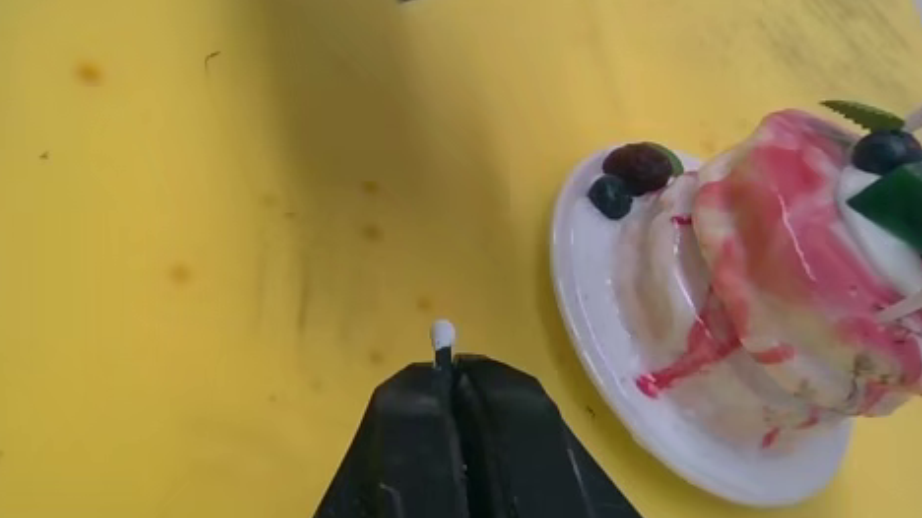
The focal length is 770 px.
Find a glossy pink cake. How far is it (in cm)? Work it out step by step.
Position in the image: (749, 288)
Edge pixels: (688, 174), (848, 416)
Apparent size = sqrt((848 - 688)**2 + (416 - 174)**2) = 290 px
Actual size ~ 7.6 cm
Depth = focal length * actual size / apparent size = 770 * 7.6 / 290 = 20.2 cm
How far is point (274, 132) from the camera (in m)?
0.206
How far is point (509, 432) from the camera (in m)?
0.073
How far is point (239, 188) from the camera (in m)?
0.193
